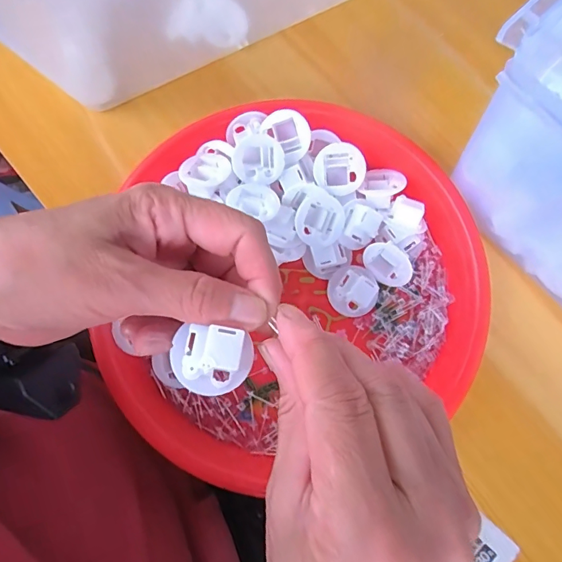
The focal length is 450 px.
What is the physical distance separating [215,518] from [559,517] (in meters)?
0.235

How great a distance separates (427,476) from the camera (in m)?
0.135

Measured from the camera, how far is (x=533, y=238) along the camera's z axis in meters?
0.279

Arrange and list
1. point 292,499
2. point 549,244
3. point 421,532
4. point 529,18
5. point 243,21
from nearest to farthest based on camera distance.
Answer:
point 421,532 < point 292,499 < point 529,18 < point 549,244 < point 243,21

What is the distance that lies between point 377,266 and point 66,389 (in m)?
0.195

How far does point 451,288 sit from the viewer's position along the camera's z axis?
295mm

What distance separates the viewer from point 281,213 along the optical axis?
0.282 metres

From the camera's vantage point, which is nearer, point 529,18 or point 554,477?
point 529,18

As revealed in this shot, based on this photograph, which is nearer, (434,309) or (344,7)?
(434,309)

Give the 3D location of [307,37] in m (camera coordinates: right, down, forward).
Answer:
(0.020, -0.184, 0.339)

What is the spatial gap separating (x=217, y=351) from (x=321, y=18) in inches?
11.22

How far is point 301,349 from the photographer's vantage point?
15.5 centimetres

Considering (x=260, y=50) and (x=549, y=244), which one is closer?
(x=549, y=244)

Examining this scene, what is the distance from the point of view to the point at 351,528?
121 mm

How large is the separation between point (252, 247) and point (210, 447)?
0.490 feet

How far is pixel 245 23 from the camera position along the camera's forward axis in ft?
1.062

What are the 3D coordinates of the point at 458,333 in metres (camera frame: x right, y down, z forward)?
(0.112, 0.033, 0.283)

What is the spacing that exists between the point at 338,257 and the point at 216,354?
142 millimetres

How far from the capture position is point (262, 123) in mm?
292

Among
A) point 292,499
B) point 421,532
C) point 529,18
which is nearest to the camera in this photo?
point 421,532

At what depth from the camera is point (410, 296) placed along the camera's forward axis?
29.4 centimetres

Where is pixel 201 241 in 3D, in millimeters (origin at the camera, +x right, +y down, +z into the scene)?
(-33, -17, 189)

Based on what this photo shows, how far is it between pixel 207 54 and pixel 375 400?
0.956 feet
